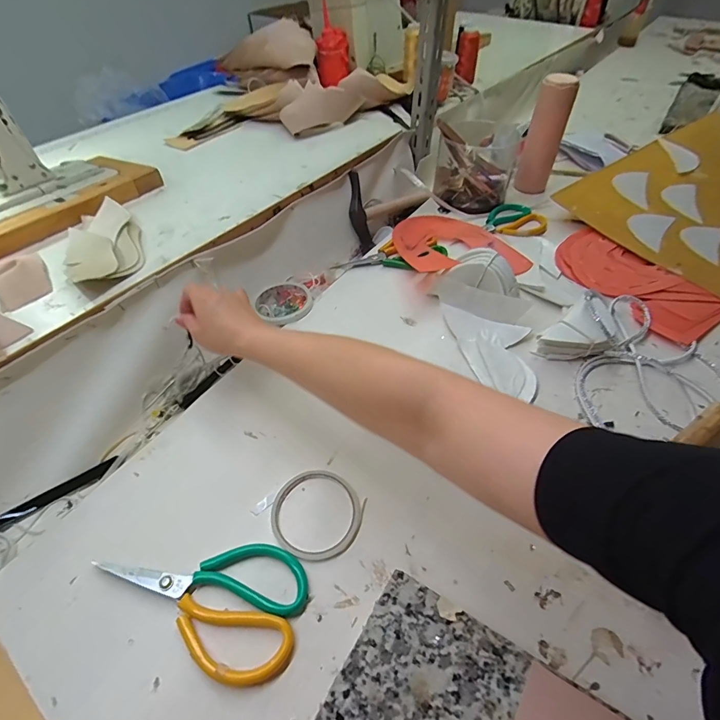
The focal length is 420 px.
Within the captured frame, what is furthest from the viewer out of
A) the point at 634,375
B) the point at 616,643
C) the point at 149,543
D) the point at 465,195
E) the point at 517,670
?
the point at 465,195

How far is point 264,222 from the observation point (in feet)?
2.107

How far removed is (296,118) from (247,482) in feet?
2.369

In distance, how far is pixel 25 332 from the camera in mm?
450

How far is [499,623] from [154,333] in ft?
1.629

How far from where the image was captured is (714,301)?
24.86 inches

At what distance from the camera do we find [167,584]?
361mm

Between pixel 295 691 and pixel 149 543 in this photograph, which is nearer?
pixel 295 691

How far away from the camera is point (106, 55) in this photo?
1.656 m

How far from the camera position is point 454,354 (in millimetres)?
566

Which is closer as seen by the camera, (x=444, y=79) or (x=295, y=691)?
(x=295, y=691)

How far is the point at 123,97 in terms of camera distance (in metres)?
1.357

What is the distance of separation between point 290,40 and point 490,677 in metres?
1.140

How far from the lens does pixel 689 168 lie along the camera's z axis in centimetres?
86.5

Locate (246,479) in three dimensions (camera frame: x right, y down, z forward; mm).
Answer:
(-122, 129, 442)

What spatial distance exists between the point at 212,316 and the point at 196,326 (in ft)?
0.146

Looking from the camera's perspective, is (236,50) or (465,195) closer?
(465,195)

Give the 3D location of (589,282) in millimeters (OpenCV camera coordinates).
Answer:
(362, -122, 664)

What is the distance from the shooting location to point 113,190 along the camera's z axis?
2.066 ft

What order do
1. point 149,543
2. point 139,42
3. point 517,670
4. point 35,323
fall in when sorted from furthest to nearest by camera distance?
point 139,42, point 35,323, point 149,543, point 517,670

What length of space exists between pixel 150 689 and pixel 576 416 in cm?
49.8

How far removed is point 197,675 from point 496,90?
129.6 centimetres

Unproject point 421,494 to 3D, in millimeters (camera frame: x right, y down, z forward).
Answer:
(63, 139, 426)
